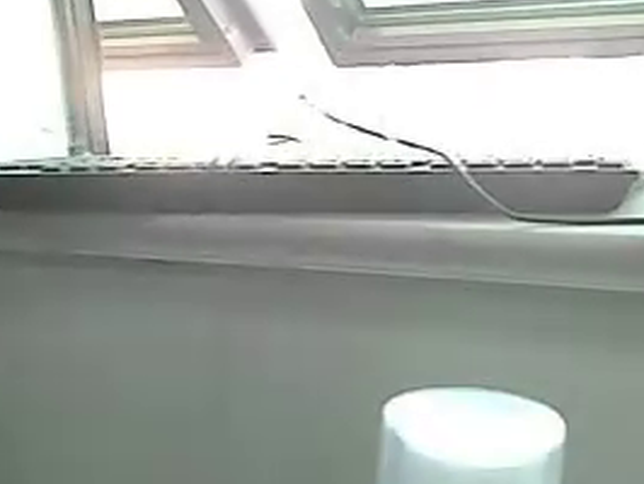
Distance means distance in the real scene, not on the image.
Can you estimate how far the point at x=175, y=332 is from the point at x=550, y=373? A rough figure will do.
roughly 0.26m
How much extra depth does the point at x=49, y=308 have over the point at x=533, y=279? A rough figure will do.
roughly 0.27m
Which has more distance from the camera: the point at x=468, y=173 or the point at x=122, y=427?
the point at x=122, y=427
Depth to the point at x=550, y=373, please. A rough figure will do.
roughly 0.54m
Distance of the point at x=277, y=468 from the lens? A rough figure will do.
roughly 0.67m
Depth reading at the point at x=175, y=332? A rough figure will do.
roughly 0.70m
